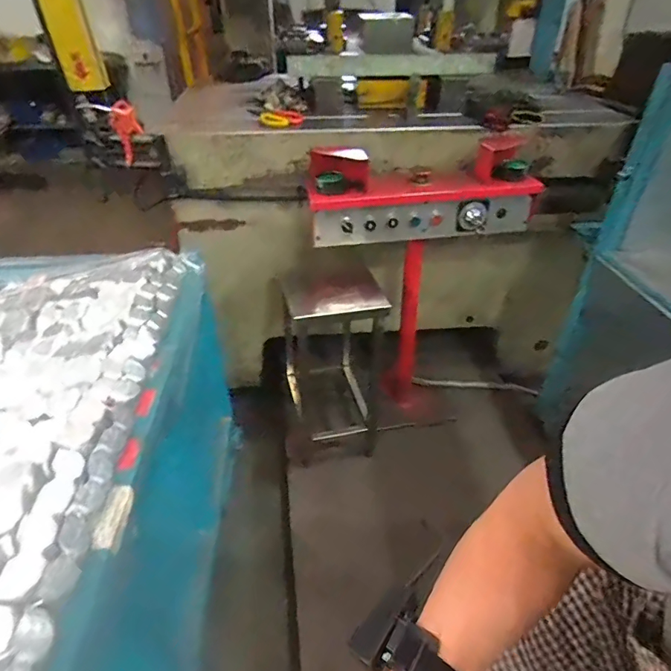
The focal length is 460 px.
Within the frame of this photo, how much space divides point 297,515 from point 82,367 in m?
0.80

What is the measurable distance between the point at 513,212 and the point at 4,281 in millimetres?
1252

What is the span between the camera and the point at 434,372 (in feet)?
6.26

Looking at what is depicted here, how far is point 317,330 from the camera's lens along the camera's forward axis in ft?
4.88

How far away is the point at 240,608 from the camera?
1.11m

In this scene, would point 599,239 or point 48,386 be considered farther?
point 599,239

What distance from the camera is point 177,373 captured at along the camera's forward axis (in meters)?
0.92

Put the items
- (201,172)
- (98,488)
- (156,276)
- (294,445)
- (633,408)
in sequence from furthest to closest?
(294,445) > (201,172) > (156,276) > (98,488) > (633,408)

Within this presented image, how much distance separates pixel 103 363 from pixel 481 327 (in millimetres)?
1303

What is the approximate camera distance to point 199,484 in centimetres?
120.5

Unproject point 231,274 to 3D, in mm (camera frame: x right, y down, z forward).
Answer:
(-316, -185, 1389)

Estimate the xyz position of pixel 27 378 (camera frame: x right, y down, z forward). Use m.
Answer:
(-0.522, 0.072, 0.772)

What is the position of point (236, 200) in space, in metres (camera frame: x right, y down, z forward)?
(-0.268, -0.368, 1.240)

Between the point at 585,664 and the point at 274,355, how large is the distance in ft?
3.98

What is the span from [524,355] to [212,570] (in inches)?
50.95

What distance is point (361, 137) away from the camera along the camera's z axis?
1226mm

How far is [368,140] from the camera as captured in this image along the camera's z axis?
124.4 centimetres

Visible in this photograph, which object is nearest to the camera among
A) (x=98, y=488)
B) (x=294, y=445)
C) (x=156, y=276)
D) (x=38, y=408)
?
(x=98, y=488)

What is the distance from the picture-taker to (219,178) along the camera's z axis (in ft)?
3.92

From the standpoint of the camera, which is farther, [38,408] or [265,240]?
[265,240]

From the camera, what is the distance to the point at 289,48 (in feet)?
4.15

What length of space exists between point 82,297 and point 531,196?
1.09 m
